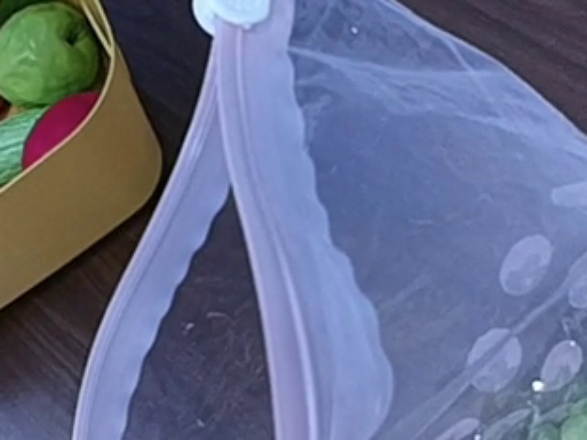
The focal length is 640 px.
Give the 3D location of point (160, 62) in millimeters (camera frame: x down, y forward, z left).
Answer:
(-116, 455, 97)

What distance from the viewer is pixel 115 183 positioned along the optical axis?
0.352 metres

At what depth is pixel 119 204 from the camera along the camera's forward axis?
1.220 feet

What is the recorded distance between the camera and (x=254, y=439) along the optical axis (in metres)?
0.335

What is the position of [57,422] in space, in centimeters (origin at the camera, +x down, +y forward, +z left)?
(12.6, 36.4, 14.5)

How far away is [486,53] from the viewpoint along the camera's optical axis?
1.331ft

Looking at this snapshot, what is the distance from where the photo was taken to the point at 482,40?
1.358ft

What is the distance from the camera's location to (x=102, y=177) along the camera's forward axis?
338 mm

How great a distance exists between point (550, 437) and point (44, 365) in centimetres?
30.0

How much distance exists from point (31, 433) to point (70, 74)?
238mm

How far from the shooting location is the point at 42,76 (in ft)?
1.302

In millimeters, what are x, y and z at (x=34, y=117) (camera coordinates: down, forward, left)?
(-69, 406, 175)

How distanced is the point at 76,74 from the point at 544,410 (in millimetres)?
354

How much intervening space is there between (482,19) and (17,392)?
0.402m

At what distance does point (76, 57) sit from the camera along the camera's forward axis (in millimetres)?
406

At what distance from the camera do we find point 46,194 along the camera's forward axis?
31.4 cm

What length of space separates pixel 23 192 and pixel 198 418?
15.7 cm
